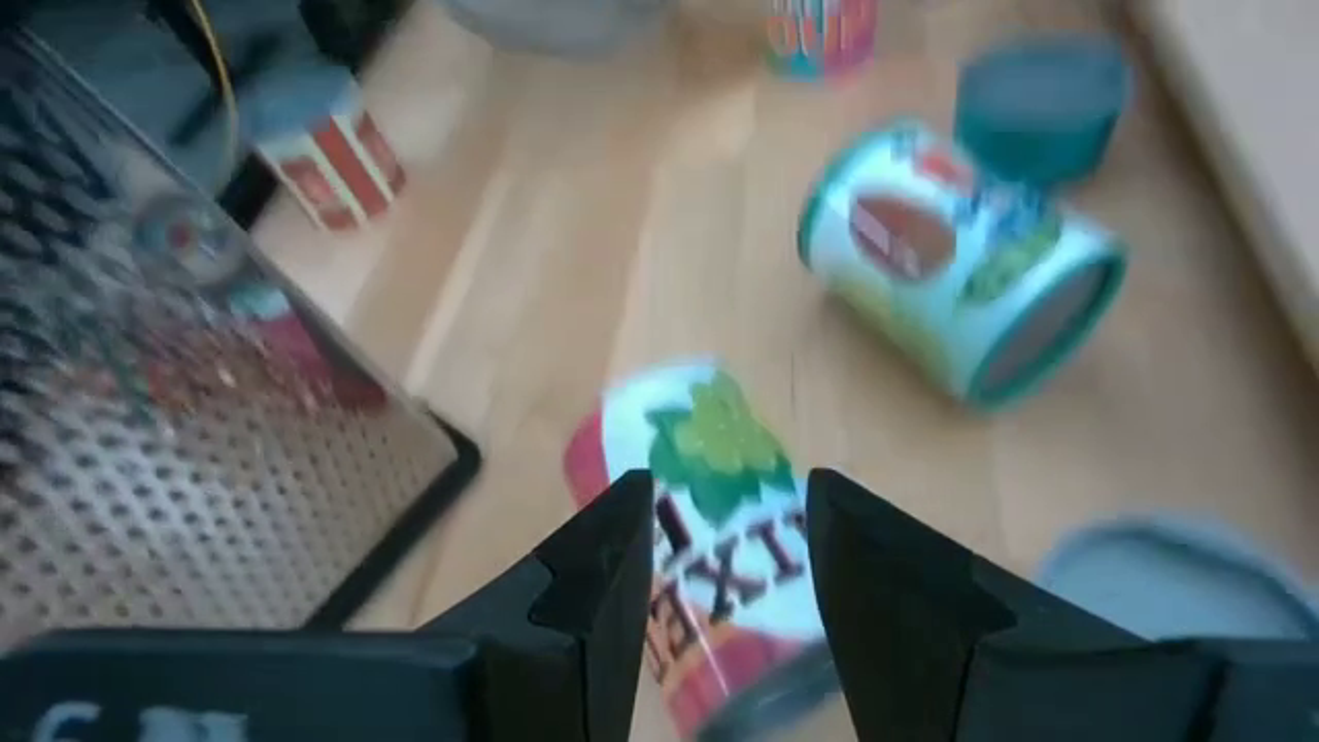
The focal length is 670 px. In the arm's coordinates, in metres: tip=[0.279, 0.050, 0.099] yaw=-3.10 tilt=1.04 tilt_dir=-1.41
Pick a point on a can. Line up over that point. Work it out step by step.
Can: pixel (969, 264)
Where the gripper would land: (753, 599)
Offset right in the picture ≈ 0.071 m
Offset up in the picture ≈ 0.093 m
Picture right, in the arm's axes = (cos(yaw), sin(yaw)) = (cos(-3.10), sin(-3.10)) = (-0.999, -0.042)
Picture up, in the arm's axes = (-sin(yaw), cos(yaw)) = (0.042, -0.999)
Move = offset right × picture right + offset up × picture up = 0.071 × (-0.999, -0.042) + 0.093 × (0.042, -0.999) = (-0.067, -0.096) m
Target = tip + move = (0.279, 0.050) + (-0.067, -0.096) = (0.212, -0.046) m
Distance to move = √((-0.067)² + (-0.096)²) = 0.117 m
Lined up before moving (within 0.02 m)? 0.117 ≥ 0.02, so no
